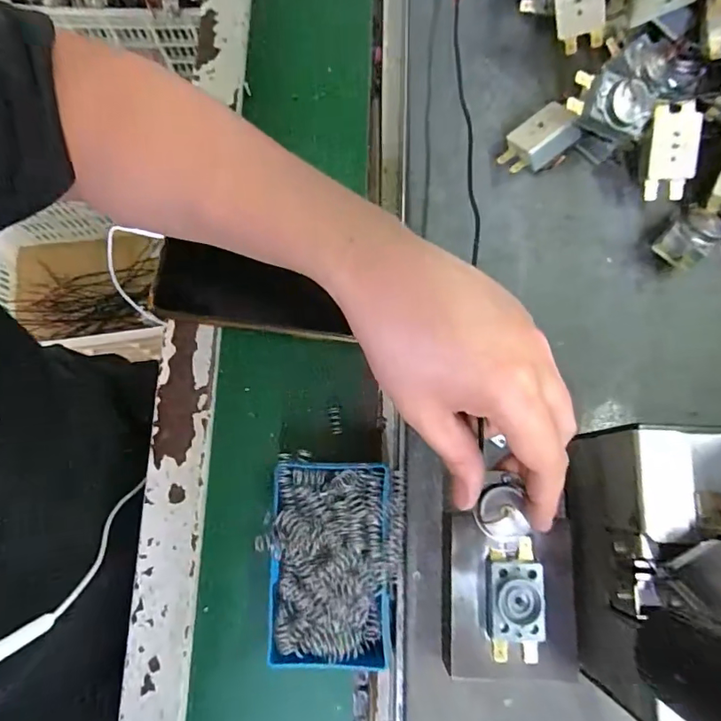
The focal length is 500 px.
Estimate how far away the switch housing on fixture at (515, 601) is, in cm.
25.9
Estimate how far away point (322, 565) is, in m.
0.283
